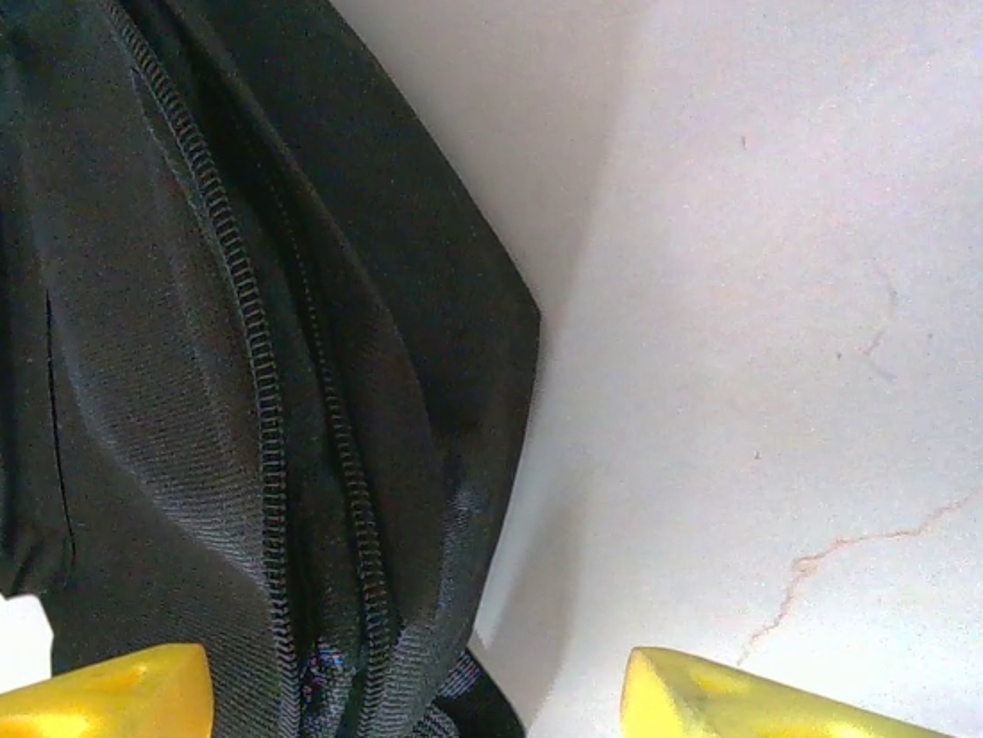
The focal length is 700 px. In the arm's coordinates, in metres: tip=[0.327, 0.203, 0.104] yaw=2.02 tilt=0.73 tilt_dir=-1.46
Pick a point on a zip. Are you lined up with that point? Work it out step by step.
Zip: pixel (193, 150)
Where the gripper would land, going straight down: (668, 505)
Offset right in the image ≈ -0.062 m
Offset up in the image ≈ 0.073 m
Image right, in the arm's axes = (cos(yaw), sin(yaw)) = (cos(2.02), sin(2.02)) = (-0.434, 0.901)
Image up, in the arm's axes = (-sin(yaw), cos(yaw)) = (-0.901, -0.434)
Move = offset right × image right + offset up × image up = -0.062 × (-0.434, 0.901) + 0.073 × (-0.901, -0.434) = (-0.039, -0.088) m
New position = tip + move = (0.327, 0.203) + (-0.039, -0.088) = (0.288, 0.115) m
Length of the move = √((-0.039)² + (-0.088)²) = 0.096 m
Lined up (within 0.02 m)? 0.096 ≥ 0.02, so no
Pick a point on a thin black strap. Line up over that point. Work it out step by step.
Thin black strap: pixel (469, 737)
Where the gripper would land, going straight down: (668, 505)
Offset right in the image ≈ -0.053 m
Offset up in the image ≈ -0.087 m
Image right, in the arm's axes = (cos(yaw), sin(yaw)) = (cos(2.02), sin(2.02)) = (-0.434, 0.901)
Image up, in the arm's axes = (-sin(yaw), cos(yaw)) = (-0.901, -0.434)
Move = offset right × image right + offset up × image up = -0.053 × (-0.434, 0.901) + (-0.087) × (-0.901, -0.434) = (0.101, -0.010) m
New position = tip + move = (0.327, 0.203) + (0.101, -0.010) = (0.428, 0.193) m
Length of the move = √(0.101² + (-0.010)²) = 0.101 m
Lined up before the move (within 0.02 m)? 0.101 ≥ 0.02, so no
